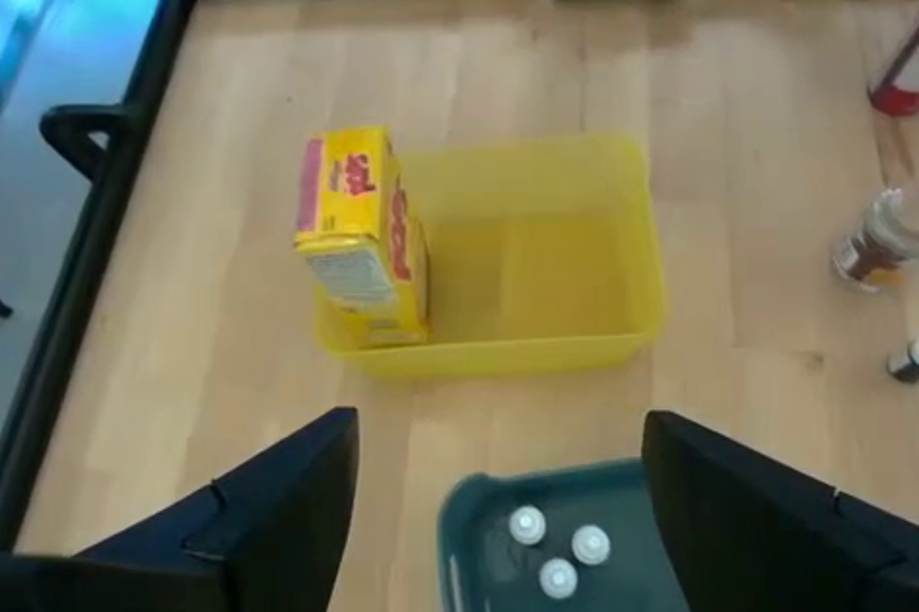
How far left/right must the TCP travel to sit in line with the yellow tray at pixel (591, 263), in meters? Digits only. Use signs: + is right.
0.085
